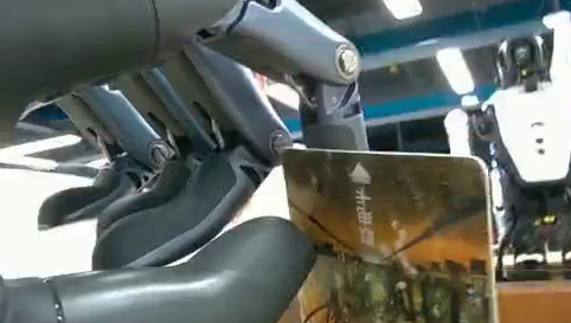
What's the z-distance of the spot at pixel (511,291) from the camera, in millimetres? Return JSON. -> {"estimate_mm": 106}
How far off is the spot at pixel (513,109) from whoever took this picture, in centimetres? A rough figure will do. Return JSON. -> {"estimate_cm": 155}
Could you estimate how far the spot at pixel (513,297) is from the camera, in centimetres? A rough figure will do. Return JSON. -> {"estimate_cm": 10}
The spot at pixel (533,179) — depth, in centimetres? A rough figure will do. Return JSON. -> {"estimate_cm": 148}
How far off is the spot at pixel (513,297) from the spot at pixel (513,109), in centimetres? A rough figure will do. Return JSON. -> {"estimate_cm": 160}
